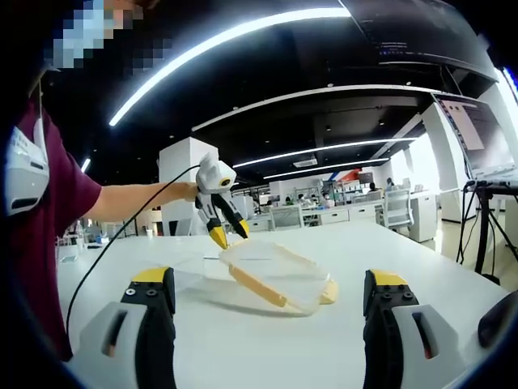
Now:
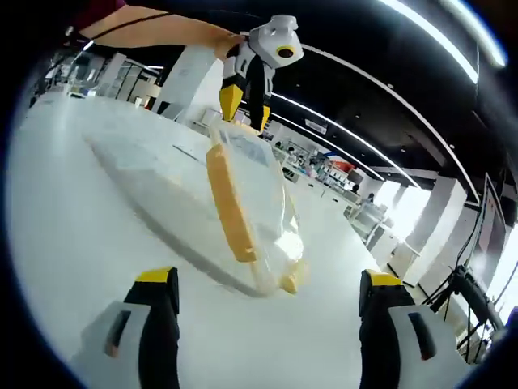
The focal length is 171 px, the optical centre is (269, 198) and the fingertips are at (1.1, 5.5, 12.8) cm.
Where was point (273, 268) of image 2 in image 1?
[307, 297]
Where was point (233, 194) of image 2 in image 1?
[256, 281]
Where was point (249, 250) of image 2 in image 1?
[281, 297]
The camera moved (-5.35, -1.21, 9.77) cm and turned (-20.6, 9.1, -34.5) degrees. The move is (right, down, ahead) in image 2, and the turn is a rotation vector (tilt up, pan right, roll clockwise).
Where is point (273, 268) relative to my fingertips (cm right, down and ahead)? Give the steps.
In image 1: (307, 297)
Lens distortion: too large to triangulate
Depth: about 16.4 cm
Right of the camera: about 0.5 cm
Down from the camera: about 7.2 cm
From the fingertips = (right, down, depth) - fingertips = (0.5, 7.2, 16.4) - (1.1, 5.5, 12.8) = (-0.6, 1.7, 3.6) cm
If I closed now, would that point be between the fingertips? no
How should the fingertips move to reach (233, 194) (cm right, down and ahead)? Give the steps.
In image 1: (256, 281)
Lens distortion: too large to triangulate
Depth: about 14.4 cm
Right of the camera = (x - centre x) * depth / focal length = (233 - 269) * 14.4 / 171 = -3.0 cm
Down from the camera = (y - centre y) * depth / focal length = (194 - 198) * 14.4 / 171 = -0.3 cm
From the fingertips = (right, down, depth) - fingertips = (-3.0, -0.3, 14.4) - (1.1, 5.5, 12.8) = (-4.1, -5.8, 1.6) cm
If I closed now, would that point be between the fingertips? no
